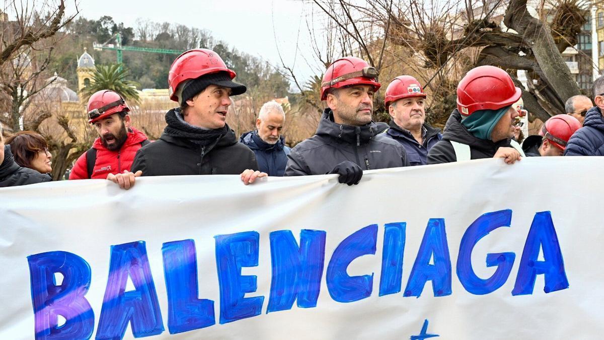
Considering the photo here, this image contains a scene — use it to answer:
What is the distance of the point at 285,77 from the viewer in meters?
9.23

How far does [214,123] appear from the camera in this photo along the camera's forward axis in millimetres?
3807

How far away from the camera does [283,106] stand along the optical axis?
4734cm

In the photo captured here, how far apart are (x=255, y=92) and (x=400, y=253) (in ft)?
142

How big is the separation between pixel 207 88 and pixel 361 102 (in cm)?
88

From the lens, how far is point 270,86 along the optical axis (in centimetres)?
5078

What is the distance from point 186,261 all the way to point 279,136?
3.28 metres

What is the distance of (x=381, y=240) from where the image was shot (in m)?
3.68

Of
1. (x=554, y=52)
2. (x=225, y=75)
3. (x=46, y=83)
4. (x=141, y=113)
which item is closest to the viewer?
(x=225, y=75)

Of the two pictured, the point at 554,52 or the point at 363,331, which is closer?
the point at 363,331

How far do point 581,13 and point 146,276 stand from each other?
10.7 metres

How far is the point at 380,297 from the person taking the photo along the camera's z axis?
3.62m

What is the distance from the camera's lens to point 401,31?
10484mm

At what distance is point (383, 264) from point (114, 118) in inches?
105

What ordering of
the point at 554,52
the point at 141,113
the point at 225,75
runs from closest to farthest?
the point at 225,75
the point at 554,52
the point at 141,113

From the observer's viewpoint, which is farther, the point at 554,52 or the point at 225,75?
the point at 554,52

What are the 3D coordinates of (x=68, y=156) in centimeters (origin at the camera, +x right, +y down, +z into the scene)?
(-820, -48, 2580)

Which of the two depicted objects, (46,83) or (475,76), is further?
(46,83)

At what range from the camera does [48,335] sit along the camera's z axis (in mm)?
3277

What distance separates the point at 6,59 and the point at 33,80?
807 centimetres

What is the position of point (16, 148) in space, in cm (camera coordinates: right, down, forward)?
(-193, -15, 497)

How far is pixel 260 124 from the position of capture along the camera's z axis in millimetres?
6652

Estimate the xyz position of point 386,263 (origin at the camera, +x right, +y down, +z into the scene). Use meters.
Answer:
(0.42, 0.46, 3.65)
